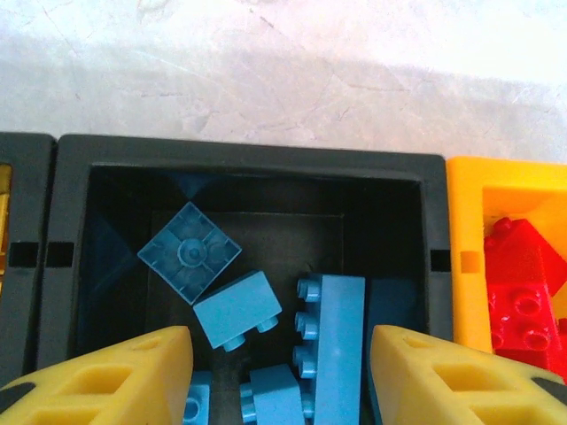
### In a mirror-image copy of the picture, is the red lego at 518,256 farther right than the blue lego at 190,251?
no

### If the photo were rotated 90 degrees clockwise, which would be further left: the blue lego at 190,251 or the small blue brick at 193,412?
the small blue brick

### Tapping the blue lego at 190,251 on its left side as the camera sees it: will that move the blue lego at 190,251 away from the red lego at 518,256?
no

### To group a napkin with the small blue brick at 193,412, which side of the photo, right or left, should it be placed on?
left

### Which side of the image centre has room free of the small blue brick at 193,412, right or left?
right

